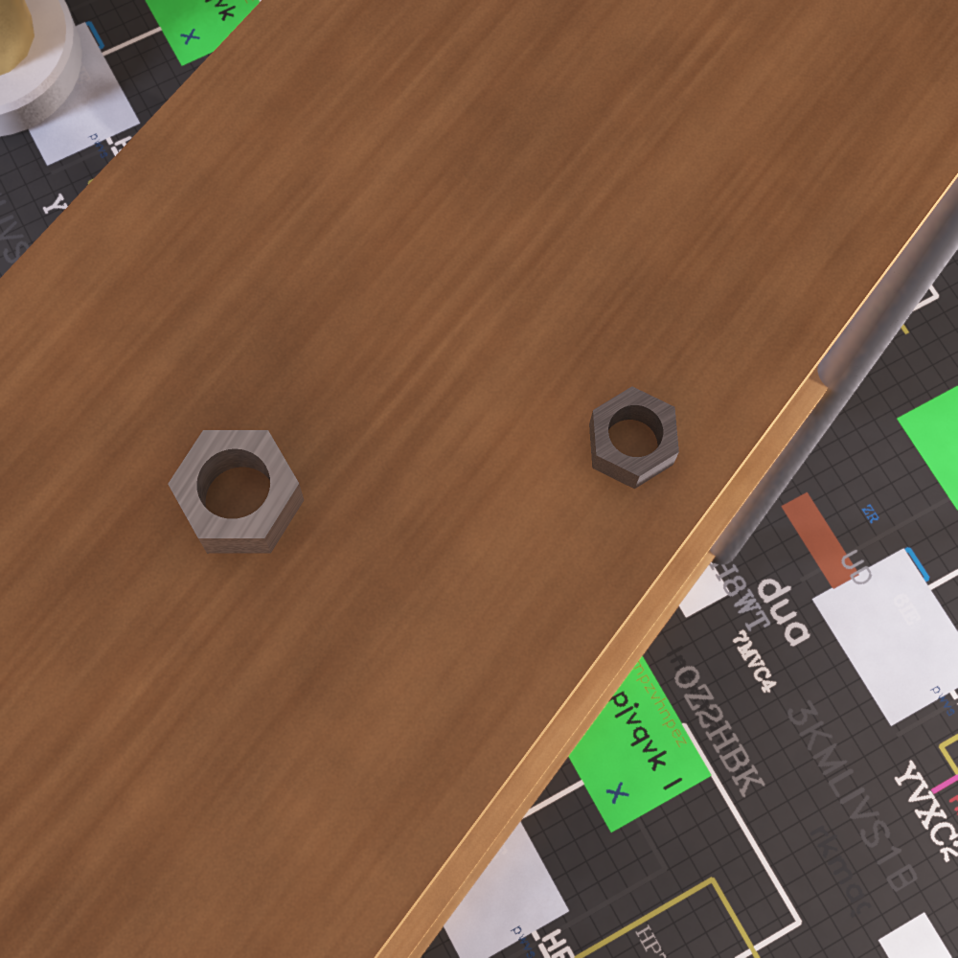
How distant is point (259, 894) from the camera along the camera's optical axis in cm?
33.7

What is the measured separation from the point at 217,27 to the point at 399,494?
84.2 cm

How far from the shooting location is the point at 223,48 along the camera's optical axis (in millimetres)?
399

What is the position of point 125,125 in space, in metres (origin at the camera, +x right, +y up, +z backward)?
(-0.250, 0.250, -1.095)

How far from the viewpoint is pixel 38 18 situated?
1.08 meters

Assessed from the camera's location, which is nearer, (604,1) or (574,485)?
(574,485)

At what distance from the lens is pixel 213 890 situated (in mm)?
337

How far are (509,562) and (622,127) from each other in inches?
4.65

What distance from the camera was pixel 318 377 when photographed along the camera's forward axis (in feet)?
1.22

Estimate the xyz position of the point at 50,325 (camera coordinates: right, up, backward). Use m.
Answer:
(-0.104, 0.037, -0.375)

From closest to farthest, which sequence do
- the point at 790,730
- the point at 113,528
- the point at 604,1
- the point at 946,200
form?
the point at 113,528
the point at 604,1
the point at 946,200
the point at 790,730

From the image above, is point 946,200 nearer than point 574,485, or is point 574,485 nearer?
point 574,485

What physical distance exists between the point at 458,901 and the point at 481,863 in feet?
0.09

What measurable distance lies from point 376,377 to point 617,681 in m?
0.62

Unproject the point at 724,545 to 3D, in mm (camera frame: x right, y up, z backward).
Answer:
(154, -42, -967)

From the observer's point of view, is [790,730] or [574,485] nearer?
[574,485]

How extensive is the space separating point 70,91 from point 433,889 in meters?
0.69

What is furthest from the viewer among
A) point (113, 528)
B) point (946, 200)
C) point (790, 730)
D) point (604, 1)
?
point (790, 730)

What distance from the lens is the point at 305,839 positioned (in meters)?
0.34

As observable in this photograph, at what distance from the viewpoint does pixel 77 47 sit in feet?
3.58

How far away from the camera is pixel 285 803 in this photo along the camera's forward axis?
0.34m

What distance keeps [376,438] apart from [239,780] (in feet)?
0.28

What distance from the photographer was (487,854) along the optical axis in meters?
0.94
